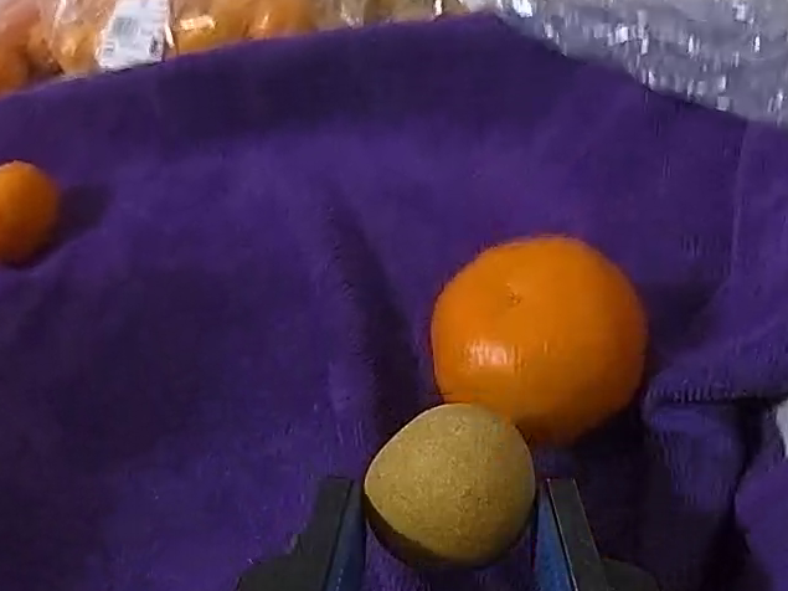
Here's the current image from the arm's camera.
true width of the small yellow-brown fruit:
3 cm
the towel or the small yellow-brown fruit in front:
the small yellow-brown fruit
